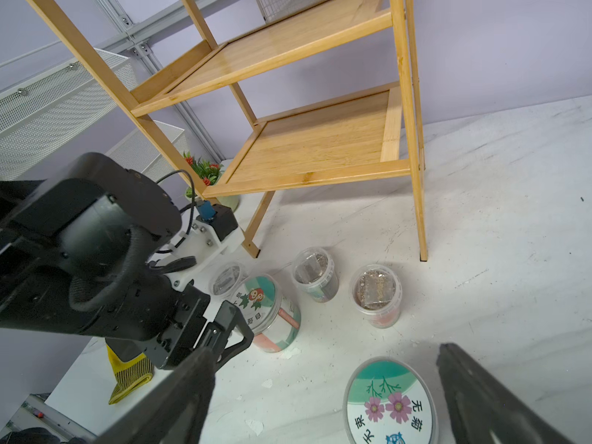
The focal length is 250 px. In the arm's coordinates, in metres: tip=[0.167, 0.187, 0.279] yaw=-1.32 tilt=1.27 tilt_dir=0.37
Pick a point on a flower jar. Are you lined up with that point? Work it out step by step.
Flower jar: pixel (390, 403)
Going straight down, the gripper lands at: (402, 428)
Gap right in the picture ≈ -0.007 m
Gap up in the picture ≈ 0.016 m
Picture right, in the arm's axes = (cos(yaw), sin(yaw)) = (cos(-1.32), sin(-1.32)) = (0.248, -0.969)
Picture up, in the arm's axes = (-sin(yaw), cos(yaw)) = (0.969, 0.248)
Move = gap right × picture right + gap up × picture up = -0.007 × (0.248, -0.969) + 0.016 × (0.969, 0.248) = (0.014, 0.011) m
New position = tip + move = (0.167, 0.187) + (0.014, 0.011) = (0.181, 0.198) m
Distance to move = √(0.014² + 0.011²) = 0.018 m
Lined up (within 0.02 m)? 0.018 < 0.02, so yes
